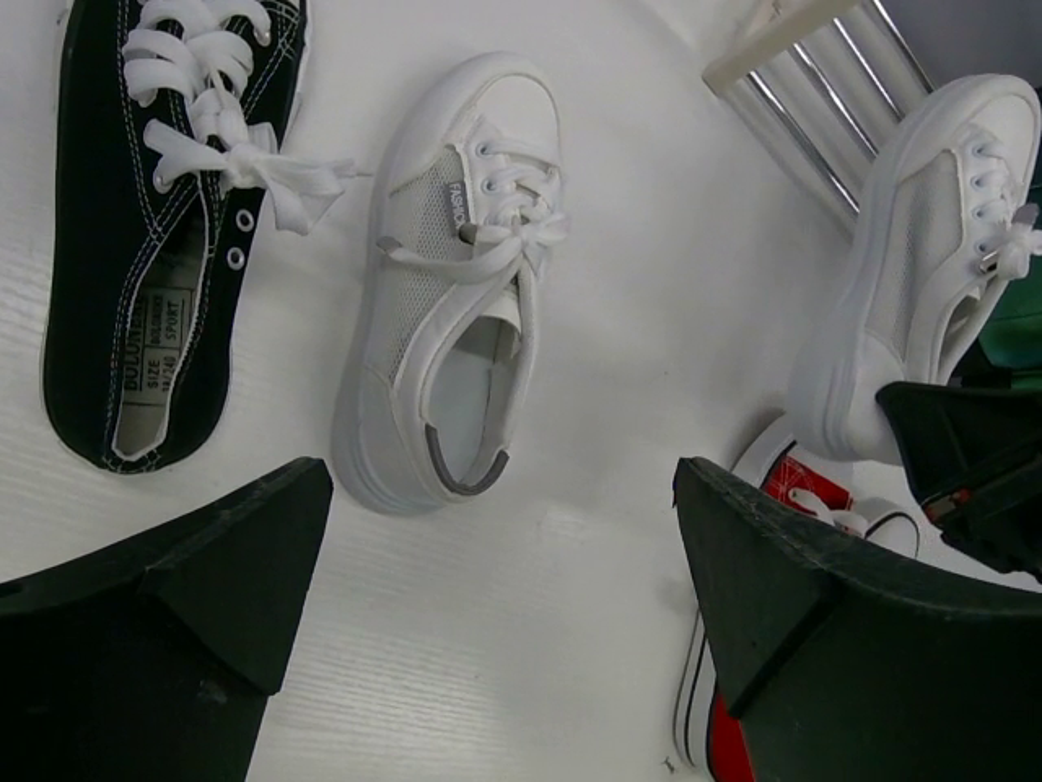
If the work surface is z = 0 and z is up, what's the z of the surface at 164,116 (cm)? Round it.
It's 7 centimetres up.
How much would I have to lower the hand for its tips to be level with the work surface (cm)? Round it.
The tips are 18 centimetres up.
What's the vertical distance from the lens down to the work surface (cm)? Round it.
The camera is at 31 centimetres.
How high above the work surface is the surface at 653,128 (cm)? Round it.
It's 0 centimetres up.
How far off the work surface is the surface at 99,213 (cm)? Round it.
Its height is 4 centimetres.
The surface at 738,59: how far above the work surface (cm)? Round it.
Its height is 3 centimetres.
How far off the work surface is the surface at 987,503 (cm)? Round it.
Its height is 18 centimetres.
